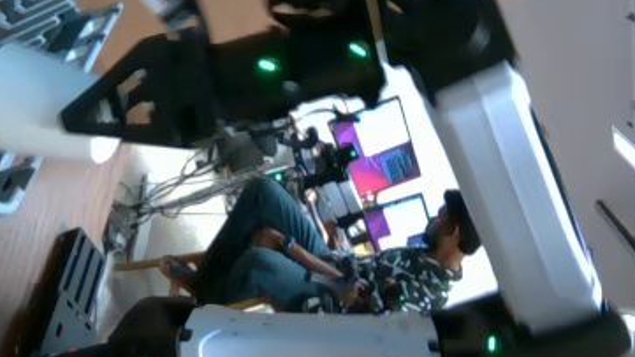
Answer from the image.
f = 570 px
Question: What's the range from the camera to the point at (141, 16)? Roughly is fine.
Answer: I'd estimate 83 cm.

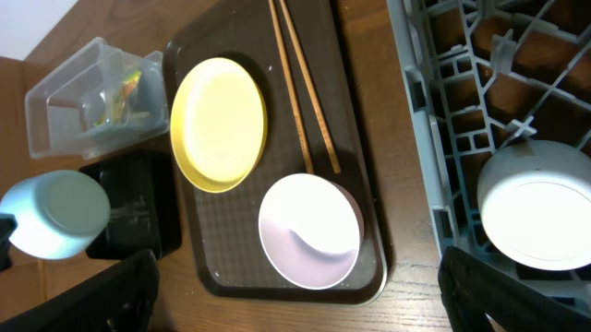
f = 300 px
Question: What's the range from the camera to the point at (73, 259)? Roughly is fine.
Answer: I'd estimate 73 cm.

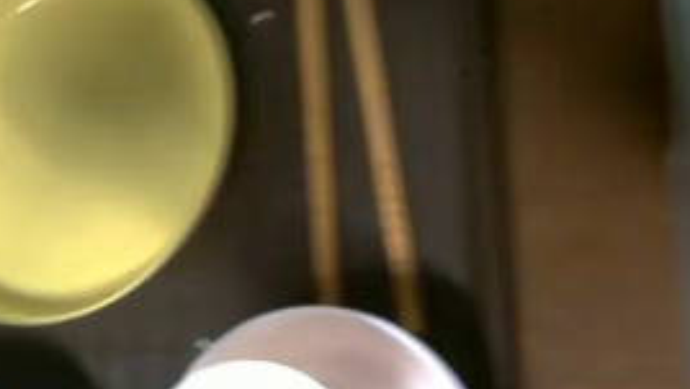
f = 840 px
Question: What's the range from the camera to the point at (137, 361)? Roughly is fine.
Answer: I'd estimate 37 cm.

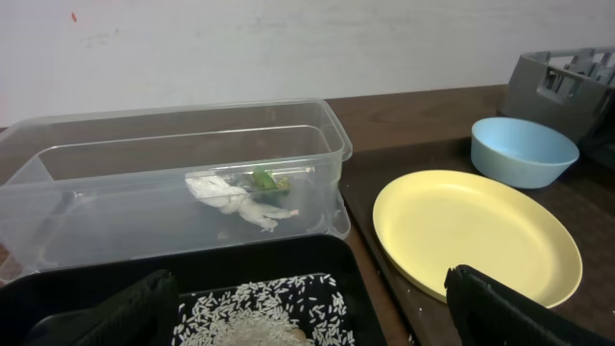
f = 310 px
Question: What's the range from the camera to the point at (169, 91)? Roughly is fine.
Answer: I'd estimate 55 cm.

